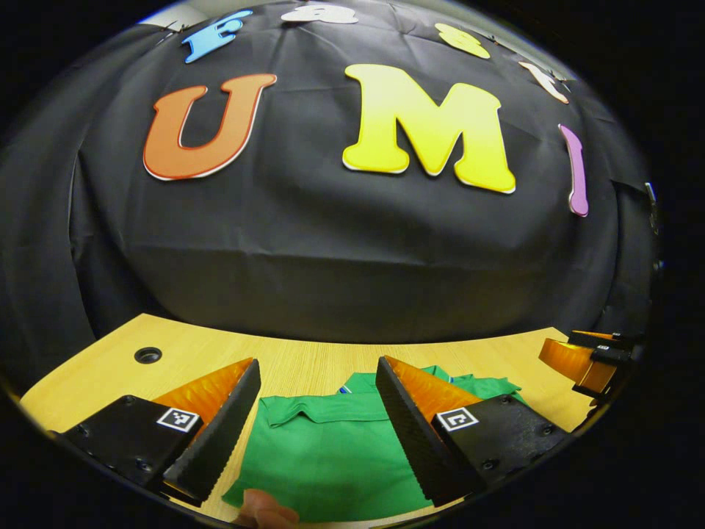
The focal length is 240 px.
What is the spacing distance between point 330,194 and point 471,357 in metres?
0.40

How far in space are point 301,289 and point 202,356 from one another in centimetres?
20.9

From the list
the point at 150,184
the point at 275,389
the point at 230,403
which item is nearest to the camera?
the point at 230,403

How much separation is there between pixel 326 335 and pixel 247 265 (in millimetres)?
194

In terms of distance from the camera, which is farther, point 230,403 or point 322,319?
point 322,319

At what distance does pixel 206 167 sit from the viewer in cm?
31.7

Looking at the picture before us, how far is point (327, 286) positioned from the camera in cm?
37.3

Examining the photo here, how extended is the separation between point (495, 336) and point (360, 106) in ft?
1.90

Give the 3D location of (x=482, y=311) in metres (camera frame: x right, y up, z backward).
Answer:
(0.255, -0.101, -0.398)

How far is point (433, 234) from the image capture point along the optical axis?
366 millimetres

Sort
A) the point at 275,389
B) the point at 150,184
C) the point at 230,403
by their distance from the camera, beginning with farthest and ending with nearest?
the point at 150,184
the point at 275,389
the point at 230,403

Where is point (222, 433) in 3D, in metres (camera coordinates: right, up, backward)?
(-0.050, -0.080, -0.060)

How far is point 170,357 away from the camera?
25.7 centimetres

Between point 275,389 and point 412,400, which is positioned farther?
point 275,389

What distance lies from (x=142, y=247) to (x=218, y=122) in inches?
12.49

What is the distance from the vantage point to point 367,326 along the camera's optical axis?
400 mm

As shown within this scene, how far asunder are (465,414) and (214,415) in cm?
10.3

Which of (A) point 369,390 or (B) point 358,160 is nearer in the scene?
(A) point 369,390

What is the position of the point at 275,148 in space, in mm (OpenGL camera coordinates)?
(-120, 221, -329)

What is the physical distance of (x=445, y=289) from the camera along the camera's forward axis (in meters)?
0.39

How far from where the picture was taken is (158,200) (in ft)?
1.02

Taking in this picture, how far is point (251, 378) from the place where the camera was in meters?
0.12

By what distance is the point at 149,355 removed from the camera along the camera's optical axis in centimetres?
23.9
